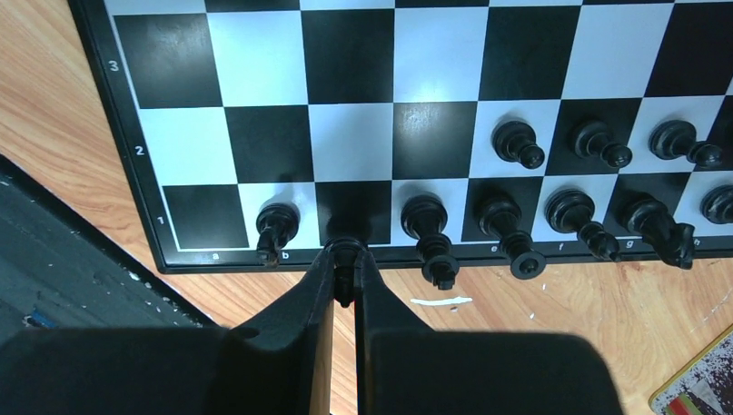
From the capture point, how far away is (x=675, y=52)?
13.9cm

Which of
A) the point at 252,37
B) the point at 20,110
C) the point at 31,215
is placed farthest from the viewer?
the point at 31,215

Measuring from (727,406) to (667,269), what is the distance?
91 millimetres

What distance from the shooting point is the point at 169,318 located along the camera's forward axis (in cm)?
21.5

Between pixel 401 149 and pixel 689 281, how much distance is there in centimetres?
18.6

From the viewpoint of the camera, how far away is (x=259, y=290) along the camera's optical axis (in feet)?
0.680

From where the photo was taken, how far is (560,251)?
0.181 m

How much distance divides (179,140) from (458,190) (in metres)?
0.113

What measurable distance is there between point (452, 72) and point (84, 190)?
6.65 inches

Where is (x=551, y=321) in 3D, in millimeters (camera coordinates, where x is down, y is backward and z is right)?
(66, -225, 107)

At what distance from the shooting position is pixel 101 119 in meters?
0.161

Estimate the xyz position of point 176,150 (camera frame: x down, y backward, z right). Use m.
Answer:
(-0.022, -0.152, -0.074)

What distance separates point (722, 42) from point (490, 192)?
9.4 cm

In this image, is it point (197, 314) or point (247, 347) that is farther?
point (197, 314)

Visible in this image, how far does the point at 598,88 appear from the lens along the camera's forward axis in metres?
0.144

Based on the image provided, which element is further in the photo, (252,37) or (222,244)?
(222,244)

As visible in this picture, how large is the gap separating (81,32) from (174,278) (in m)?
0.120

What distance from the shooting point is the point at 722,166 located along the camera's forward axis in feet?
0.531

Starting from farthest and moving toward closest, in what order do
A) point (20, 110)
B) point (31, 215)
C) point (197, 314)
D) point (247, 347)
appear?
point (197, 314)
point (31, 215)
point (20, 110)
point (247, 347)

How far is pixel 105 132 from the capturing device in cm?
16.4

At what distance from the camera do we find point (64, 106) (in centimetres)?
15.8

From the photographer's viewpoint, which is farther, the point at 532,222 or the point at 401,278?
the point at 401,278

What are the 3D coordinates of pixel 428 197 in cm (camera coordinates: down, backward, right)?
(-0.4, -16.3, 2.6)
